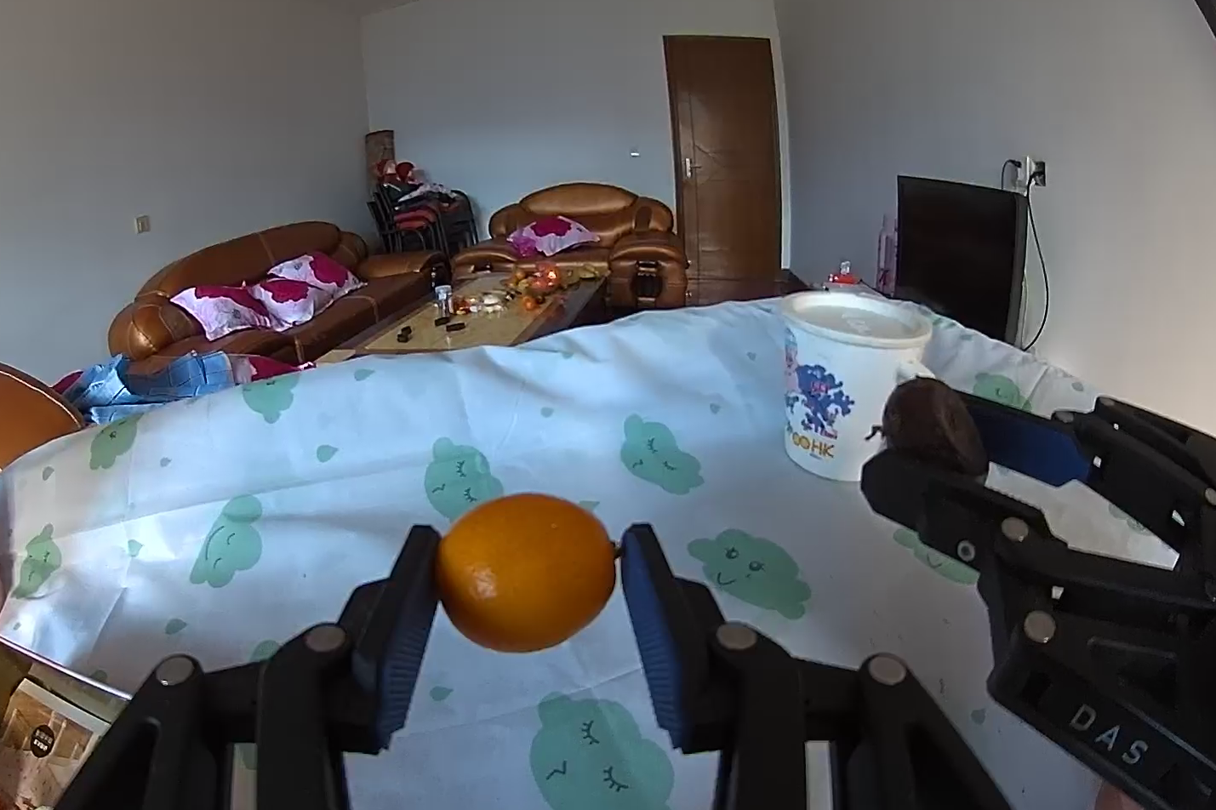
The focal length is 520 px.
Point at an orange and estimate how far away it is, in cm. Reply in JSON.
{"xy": [528, 563], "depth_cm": 10.0}
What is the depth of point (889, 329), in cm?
24.8
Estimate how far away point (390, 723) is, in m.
0.070
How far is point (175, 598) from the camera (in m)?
0.224
